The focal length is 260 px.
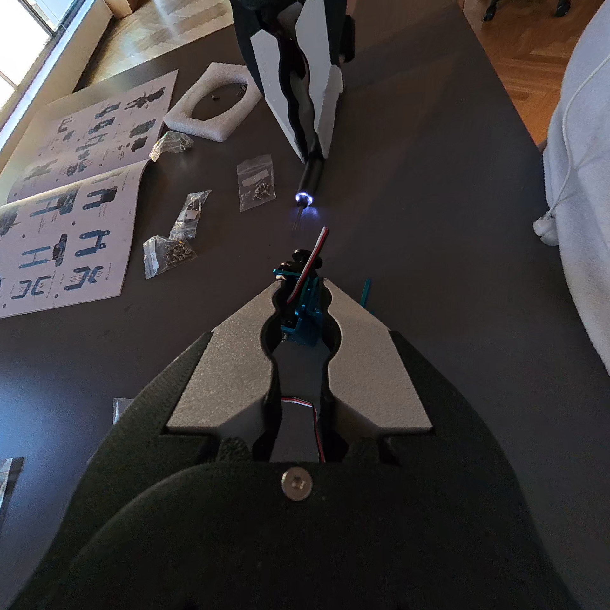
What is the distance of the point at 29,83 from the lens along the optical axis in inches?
121.07

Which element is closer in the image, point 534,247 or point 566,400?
point 566,400

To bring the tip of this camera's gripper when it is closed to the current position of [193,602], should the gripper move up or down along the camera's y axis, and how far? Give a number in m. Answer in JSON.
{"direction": "down", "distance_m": 0.058}

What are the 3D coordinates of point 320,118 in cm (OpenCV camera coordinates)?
(1.3, -15.9, 21.9)

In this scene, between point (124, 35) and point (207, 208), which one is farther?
point (124, 35)

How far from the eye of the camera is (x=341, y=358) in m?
0.08

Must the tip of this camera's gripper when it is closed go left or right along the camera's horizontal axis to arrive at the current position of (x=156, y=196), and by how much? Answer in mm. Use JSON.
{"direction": "left", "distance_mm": 180}

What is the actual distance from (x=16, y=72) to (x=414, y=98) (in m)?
5.14

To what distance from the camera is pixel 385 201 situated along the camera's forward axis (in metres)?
0.22

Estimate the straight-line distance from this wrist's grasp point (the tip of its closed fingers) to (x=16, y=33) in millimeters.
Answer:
5553

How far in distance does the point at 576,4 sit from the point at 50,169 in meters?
2.70

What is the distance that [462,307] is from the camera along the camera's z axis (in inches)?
6.78

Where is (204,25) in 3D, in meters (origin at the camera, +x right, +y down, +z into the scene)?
(-1.238, -3.427, 3.142)

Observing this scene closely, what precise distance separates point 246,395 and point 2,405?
1.116ft

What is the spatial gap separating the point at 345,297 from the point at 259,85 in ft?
0.76

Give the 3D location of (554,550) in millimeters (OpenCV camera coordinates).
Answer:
(118, 116, 121)

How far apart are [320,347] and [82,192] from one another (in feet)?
1.25

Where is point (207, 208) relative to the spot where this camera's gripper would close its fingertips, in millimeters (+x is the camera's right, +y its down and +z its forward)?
(-106, -91, 125)

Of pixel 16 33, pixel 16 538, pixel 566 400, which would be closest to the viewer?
pixel 566 400

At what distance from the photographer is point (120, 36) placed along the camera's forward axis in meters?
3.81

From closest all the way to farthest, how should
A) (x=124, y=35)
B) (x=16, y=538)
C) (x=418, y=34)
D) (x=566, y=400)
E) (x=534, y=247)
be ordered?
(x=566, y=400), (x=534, y=247), (x=16, y=538), (x=418, y=34), (x=124, y=35)

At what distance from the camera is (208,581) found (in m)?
0.04

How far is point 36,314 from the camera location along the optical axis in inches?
11.39

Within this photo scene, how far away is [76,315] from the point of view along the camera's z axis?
0.27m

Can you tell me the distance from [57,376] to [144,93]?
458mm

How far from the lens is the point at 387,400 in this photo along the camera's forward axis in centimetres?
7.0

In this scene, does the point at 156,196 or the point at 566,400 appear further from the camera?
the point at 156,196
